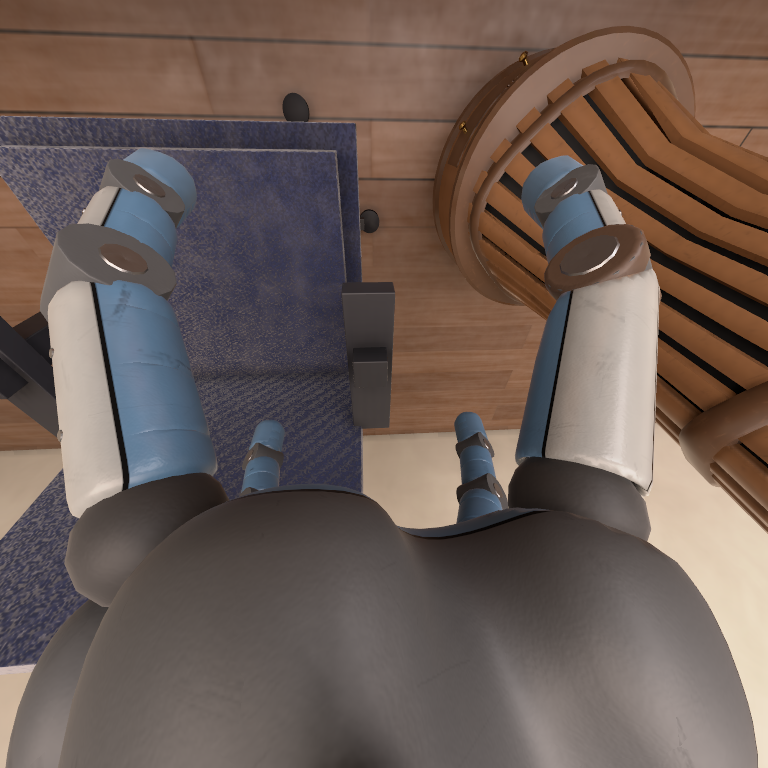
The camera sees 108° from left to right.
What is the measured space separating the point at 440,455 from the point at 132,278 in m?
1.778

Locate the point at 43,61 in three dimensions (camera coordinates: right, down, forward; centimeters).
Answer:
(-85.6, -81.1, 70.1)

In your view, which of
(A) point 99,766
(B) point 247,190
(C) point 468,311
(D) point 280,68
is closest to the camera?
(A) point 99,766

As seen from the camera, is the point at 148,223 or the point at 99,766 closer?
the point at 99,766

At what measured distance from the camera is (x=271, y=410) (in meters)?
0.566

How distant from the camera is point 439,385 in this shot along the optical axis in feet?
5.130

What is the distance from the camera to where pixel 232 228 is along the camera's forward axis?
0.443 meters

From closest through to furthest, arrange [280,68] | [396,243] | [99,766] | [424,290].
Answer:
[99,766] < [280,68] < [396,243] < [424,290]

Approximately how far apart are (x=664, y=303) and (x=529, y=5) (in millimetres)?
842

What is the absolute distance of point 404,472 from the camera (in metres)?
1.643

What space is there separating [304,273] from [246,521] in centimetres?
52.9

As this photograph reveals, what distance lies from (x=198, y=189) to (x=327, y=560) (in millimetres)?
552

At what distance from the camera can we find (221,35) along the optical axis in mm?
691

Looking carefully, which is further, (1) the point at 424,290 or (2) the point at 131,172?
(1) the point at 424,290

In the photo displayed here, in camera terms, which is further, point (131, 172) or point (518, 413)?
point (518, 413)

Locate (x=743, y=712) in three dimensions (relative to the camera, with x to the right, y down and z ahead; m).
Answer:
(0.042, 0.038, 0.032)

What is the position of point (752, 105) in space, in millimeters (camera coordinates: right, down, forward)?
(1113, -841, 842)

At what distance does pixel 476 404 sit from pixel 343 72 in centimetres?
150.5

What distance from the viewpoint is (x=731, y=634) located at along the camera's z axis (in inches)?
44.65

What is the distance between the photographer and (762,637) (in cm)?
112.9

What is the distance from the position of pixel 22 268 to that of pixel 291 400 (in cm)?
129.4

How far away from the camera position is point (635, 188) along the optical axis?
21.00 inches

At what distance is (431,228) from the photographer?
3.334ft
